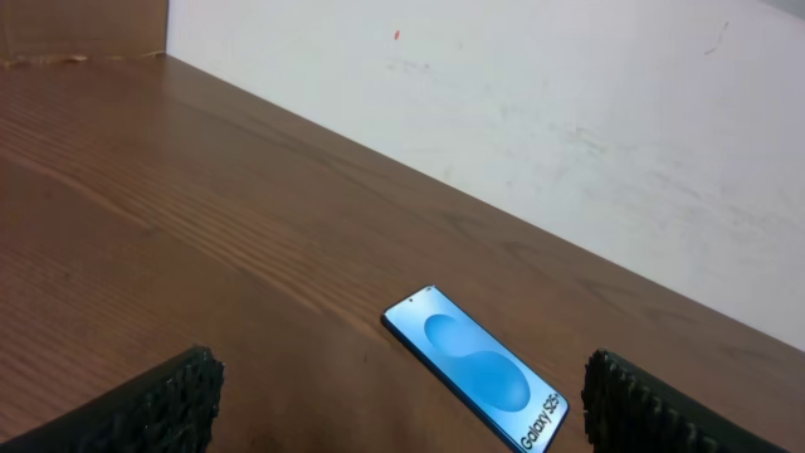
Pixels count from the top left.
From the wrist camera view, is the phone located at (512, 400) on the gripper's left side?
No.
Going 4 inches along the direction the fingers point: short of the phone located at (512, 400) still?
Yes.
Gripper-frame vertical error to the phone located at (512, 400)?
Down by 7.3 inches.
